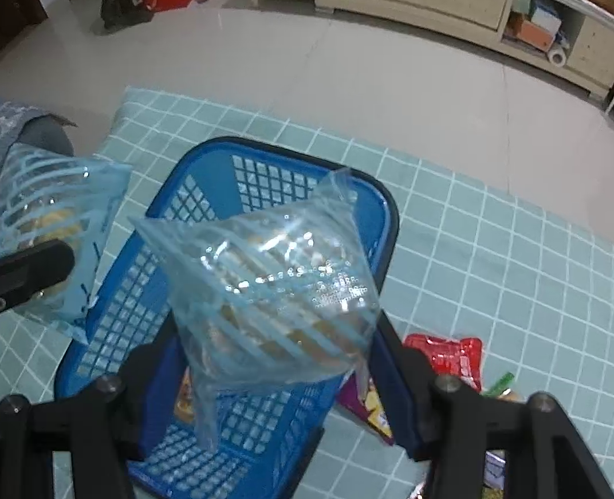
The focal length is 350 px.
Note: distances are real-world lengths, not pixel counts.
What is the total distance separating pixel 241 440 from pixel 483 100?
4.123 feet

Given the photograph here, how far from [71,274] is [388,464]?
28.9 cm

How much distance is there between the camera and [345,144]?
412 millimetres

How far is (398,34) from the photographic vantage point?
1.229m

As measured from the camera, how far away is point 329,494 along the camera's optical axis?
0.837ft

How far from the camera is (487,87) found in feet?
3.584

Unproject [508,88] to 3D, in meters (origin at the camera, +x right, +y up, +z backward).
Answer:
(0.800, 0.601, -1.092)

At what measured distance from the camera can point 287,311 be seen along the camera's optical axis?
9.9cm

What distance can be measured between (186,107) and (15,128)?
417mm

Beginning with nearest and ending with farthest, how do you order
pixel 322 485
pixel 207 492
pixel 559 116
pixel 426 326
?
pixel 207 492, pixel 322 485, pixel 426 326, pixel 559 116

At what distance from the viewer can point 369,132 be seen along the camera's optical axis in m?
1.008

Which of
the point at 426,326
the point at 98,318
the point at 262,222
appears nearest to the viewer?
the point at 262,222

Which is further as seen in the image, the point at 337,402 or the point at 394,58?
the point at 394,58

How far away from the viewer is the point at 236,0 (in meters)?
1.421

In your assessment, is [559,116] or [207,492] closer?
[207,492]

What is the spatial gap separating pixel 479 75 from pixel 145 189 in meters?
1.283

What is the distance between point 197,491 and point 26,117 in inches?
29.04

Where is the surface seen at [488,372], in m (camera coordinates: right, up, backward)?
(0.179, -0.122, -0.298)

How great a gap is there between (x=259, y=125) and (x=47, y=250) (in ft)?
1.199

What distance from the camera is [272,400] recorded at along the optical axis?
29.8 cm

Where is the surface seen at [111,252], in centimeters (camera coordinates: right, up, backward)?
(-22.3, -0.7, -35.8)

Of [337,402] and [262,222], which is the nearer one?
[262,222]

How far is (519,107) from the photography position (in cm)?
105.1
